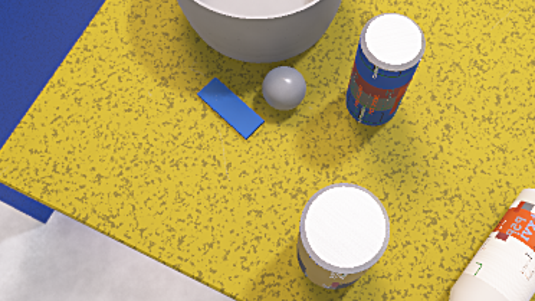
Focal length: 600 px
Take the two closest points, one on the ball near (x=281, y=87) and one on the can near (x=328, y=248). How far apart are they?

4.1 inches.

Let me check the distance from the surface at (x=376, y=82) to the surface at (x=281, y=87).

4.0 inches.

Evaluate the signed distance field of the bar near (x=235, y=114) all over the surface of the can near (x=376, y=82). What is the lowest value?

3.3 inches.

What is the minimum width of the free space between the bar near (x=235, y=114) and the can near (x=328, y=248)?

4.0 inches.

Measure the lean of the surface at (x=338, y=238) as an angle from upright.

90 degrees.

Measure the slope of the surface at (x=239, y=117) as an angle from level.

1 degree.

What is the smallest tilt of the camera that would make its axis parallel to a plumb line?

18 degrees.

